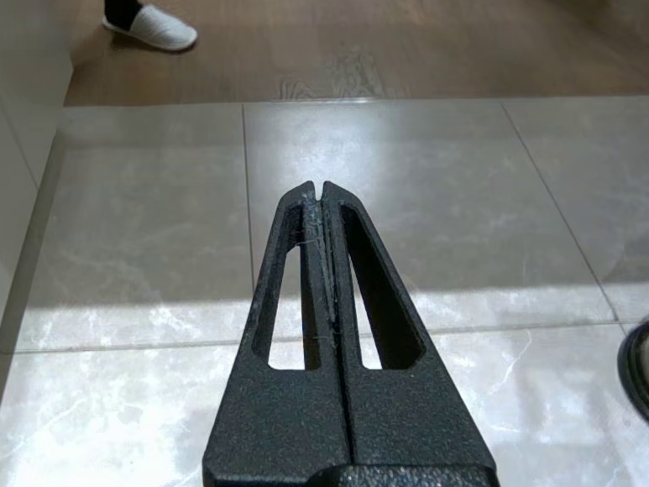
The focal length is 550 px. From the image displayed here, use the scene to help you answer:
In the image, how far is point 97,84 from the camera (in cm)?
126.5

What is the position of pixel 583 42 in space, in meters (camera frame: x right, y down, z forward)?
(0.713, -0.561, 1.584)

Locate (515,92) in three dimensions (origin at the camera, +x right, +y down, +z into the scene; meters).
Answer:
(0.465, -0.373, 1.396)

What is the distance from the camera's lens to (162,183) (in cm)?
106.8

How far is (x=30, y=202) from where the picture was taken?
84.2cm

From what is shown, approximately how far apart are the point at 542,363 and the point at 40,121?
0.922 meters

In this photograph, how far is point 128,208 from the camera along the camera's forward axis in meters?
1.017

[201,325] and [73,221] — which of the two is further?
[73,221]

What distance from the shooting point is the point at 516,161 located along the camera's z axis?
1.223 metres

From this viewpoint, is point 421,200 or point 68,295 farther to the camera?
point 421,200

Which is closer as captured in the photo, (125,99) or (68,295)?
(68,295)

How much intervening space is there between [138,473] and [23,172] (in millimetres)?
483

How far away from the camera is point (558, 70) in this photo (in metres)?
1.482

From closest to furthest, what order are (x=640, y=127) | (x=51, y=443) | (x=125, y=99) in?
1. (x=51, y=443)
2. (x=125, y=99)
3. (x=640, y=127)

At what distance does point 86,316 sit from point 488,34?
130.6 cm

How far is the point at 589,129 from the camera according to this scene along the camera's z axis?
4.335 feet

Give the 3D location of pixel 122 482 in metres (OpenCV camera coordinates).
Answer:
(-0.269, 0.317, 0.711)

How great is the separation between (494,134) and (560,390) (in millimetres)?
613

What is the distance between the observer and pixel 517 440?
0.824 m

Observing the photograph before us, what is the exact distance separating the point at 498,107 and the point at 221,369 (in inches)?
36.45

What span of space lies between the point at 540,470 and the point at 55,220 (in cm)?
89.4

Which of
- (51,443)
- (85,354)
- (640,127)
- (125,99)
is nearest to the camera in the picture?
(51,443)

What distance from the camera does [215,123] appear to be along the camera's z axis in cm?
120.0
